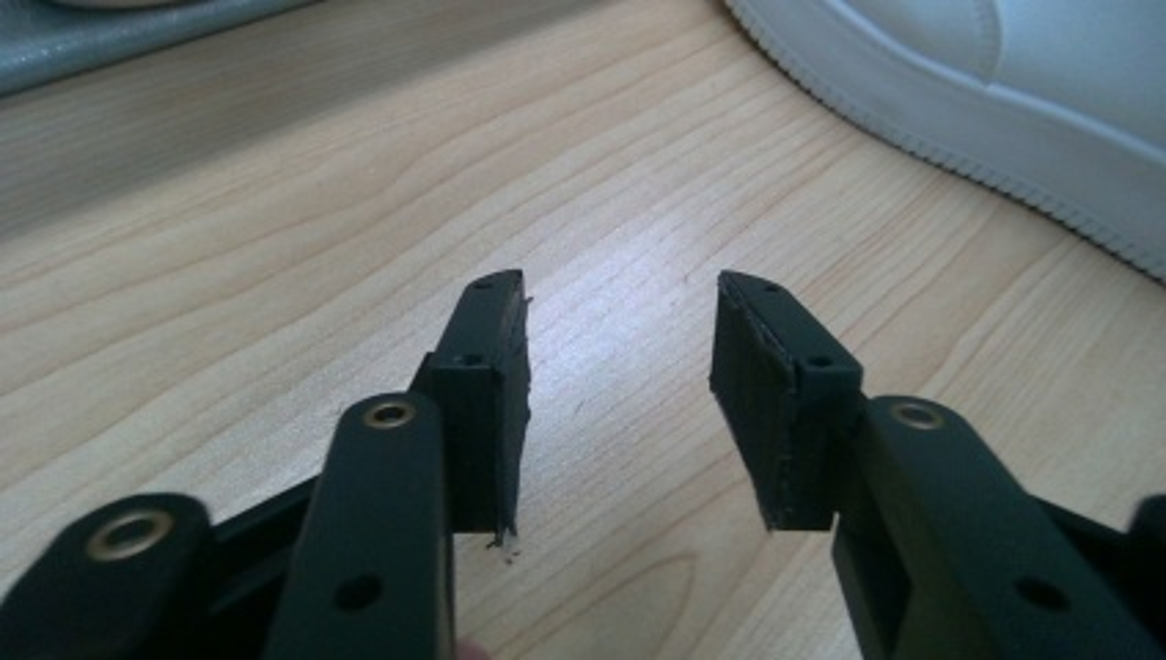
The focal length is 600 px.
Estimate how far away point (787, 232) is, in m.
0.183
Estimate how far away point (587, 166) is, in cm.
18.1
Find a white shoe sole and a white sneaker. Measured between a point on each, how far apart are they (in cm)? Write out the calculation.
White shoe sole: pixel (994, 133), depth ≈ 19.3 cm
White sneaker: pixel (1010, 89), depth ≈ 18.3 cm
Gap in the image plane ≈ 1.0 cm
Depth gap = 19.3 - 18.3 = 1.0 cm
Straight-line distance = sqrt(gap in the image plane^2 + depth gap^2) = sqrt(1.0^2 + 1.0^2) = 1.4 cm
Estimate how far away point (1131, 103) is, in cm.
17.2
